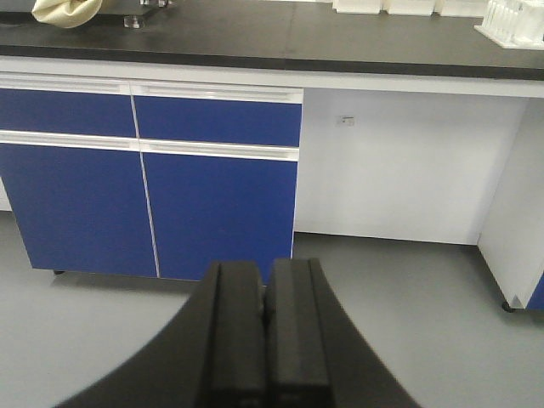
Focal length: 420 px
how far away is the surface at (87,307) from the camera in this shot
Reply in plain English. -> About 123.3 cm from the camera.
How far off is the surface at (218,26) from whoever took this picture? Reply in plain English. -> It's about 109.4 cm away.
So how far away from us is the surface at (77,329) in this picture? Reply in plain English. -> Estimated at 116.7 cm.
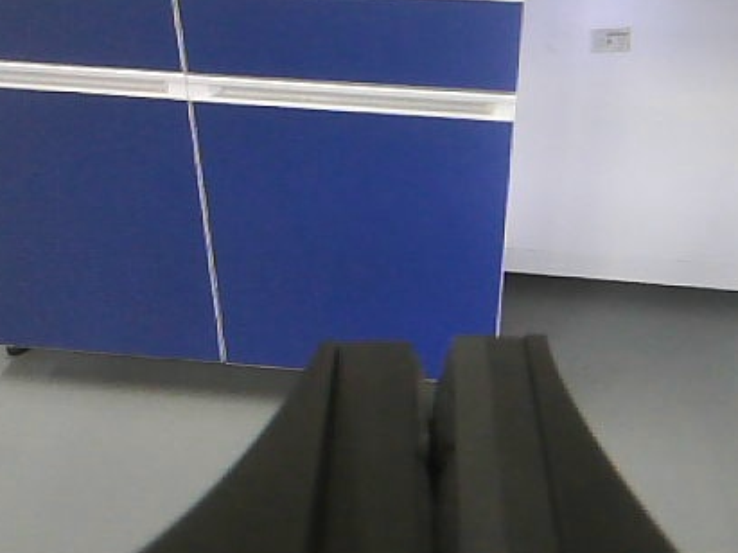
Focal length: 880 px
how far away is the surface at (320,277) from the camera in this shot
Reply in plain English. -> About 118.2 cm from the camera.
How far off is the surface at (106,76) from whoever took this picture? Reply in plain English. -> It's about 105.8 cm away.
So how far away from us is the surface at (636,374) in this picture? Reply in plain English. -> Estimated at 133.1 cm.
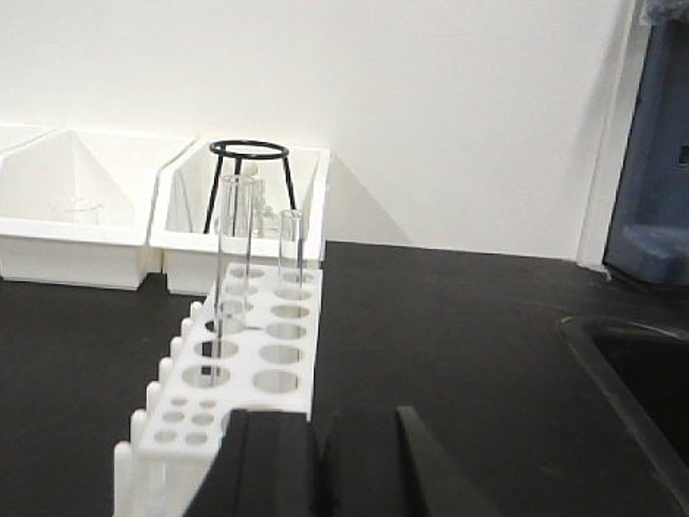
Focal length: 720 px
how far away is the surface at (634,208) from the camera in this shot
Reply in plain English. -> About 84.6 cm from the camera.
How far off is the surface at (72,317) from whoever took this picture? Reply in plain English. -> It's about 61.6 cm away.
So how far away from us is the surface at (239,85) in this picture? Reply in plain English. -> Estimated at 82.9 cm.
